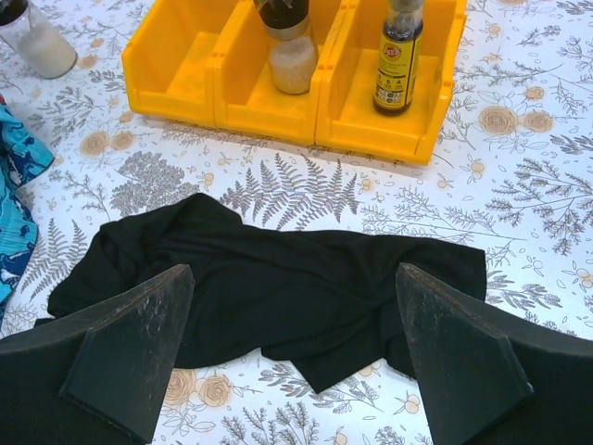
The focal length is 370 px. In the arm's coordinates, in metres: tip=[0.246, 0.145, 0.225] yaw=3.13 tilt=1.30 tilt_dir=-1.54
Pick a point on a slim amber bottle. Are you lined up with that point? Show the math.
Slim amber bottle: pixel (402, 27)
Where the gripper would land, going straight down: (332, 338)
Offset right in the picture ≈ 0.081 m
Offset up in the picture ≈ 0.248 m
Picture right, in the arm's axes = (cos(yaw), sin(yaw)) = (cos(3.13), sin(3.13)) = (-1.000, 0.012)
Picture up, in the arm's axes = (-sin(yaw), cos(yaw)) = (-0.012, -1.000)
Move = offset right · picture right + offset up · picture up = 0.081 · (-1.000, 0.012) + 0.248 · (-0.012, -1.000) = (-0.084, -0.247) m
Target = tip + move = (0.246, 0.145) + (-0.084, -0.247) = (0.162, -0.102) m
Distance to move = √((-0.084)² + (-0.247)²) = 0.261 m
Lined up (within 0.02 m)? 0.261 ≥ 0.02, so no
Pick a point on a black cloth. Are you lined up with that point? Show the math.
Black cloth: pixel (308, 297)
Where the gripper would land, going straight down: (332, 338)
Offset right in the picture ≈ -0.020 m
Offset up in the picture ≈ 0.035 m
Picture right, in the arm's axes = (cos(yaw), sin(yaw)) = (cos(3.13), sin(3.13)) = (-1.000, 0.012)
Picture up, in the arm's axes = (-sin(yaw), cos(yaw)) = (-0.012, -1.000)
Move = offset right · picture right + offset up · picture up = -0.020 · (-1.000, 0.012) + 0.035 · (-0.012, -1.000) = (0.020, -0.035) m
Target = tip + move = (0.246, 0.145) + (0.020, -0.035) = (0.266, 0.110) m
Distance to move = √(0.020² + (-0.035)²) = 0.040 m
Lined up (within 0.02 m)? 0.040 ≥ 0.02, so no
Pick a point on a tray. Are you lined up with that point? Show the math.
Tray: pixel (196, 69)
Where the gripper would land, going straight down: (332, 338)
Offset right in the picture ≈ -0.171 m
Offset up in the picture ≈ 0.358 m
Picture right, in the arm's axes = (cos(yaw), sin(yaw)) = (cos(3.13), sin(3.13)) = (-1.000, 0.012)
Picture up, in the arm's axes = (-sin(yaw), cos(yaw)) = (-0.012, -1.000)
Move = offset right · picture right + offset up · picture up = -0.171 · (-1.000, 0.012) + 0.358 · (-0.012, -1.000) = (0.167, -0.360) m
Target = tip + move = (0.246, 0.145) + (0.167, -0.360) = (0.413, -0.215) m
Distance to move = √(0.167² + (-0.360)²) = 0.397 m
Lined up (within 0.02 m)? 0.397 ≥ 0.02, so no
